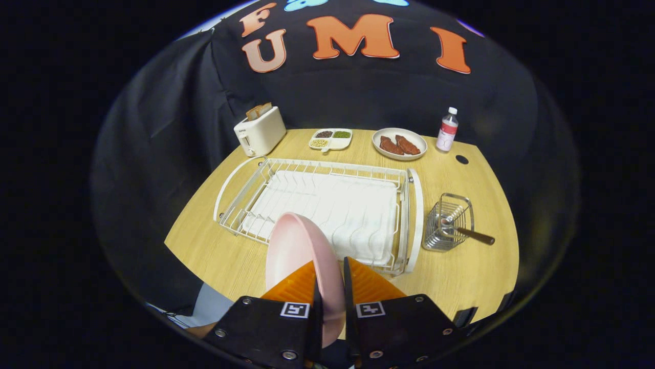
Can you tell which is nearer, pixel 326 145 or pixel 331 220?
pixel 331 220

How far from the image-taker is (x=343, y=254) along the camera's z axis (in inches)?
11.90

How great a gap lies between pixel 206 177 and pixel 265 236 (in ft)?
2.892

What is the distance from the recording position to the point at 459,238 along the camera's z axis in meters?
0.209

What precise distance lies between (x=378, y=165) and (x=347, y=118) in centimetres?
36.0

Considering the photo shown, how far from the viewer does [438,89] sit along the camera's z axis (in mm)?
423

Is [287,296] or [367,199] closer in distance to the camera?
[287,296]

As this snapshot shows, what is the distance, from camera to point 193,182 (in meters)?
0.795

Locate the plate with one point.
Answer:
(297,256)

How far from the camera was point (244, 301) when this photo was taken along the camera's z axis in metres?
0.063

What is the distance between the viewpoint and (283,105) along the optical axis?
2.329 feet

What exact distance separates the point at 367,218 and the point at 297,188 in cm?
20.1

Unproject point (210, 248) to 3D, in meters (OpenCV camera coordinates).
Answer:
(-0.331, 0.179, 0.341)

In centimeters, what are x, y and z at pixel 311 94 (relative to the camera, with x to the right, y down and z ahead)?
(-9.3, -49.2, 62.5)

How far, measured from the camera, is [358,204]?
0.377m

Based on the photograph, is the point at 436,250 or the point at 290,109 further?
the point at 290,109

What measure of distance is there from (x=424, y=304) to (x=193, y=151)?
1.147 m

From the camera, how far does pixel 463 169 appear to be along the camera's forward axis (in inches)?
16.38
